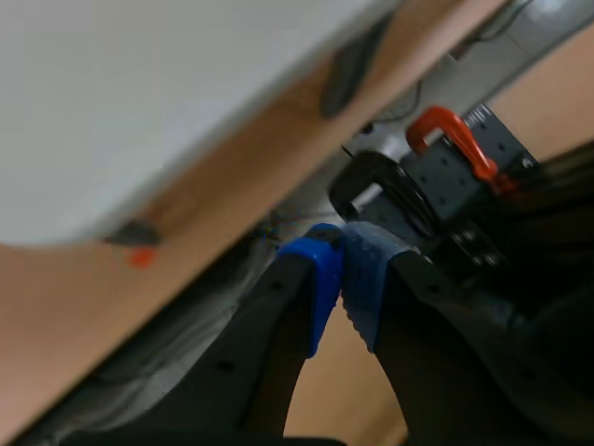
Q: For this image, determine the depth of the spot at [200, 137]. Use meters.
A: approximately 0.233 m
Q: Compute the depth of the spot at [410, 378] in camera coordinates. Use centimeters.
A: approximately 9.4 cm
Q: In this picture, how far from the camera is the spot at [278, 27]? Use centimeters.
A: approximately 23.2 cm
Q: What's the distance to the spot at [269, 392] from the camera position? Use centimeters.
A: approximately 7.5 cm
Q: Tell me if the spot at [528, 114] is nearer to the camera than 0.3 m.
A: no
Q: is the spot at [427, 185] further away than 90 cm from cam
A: no
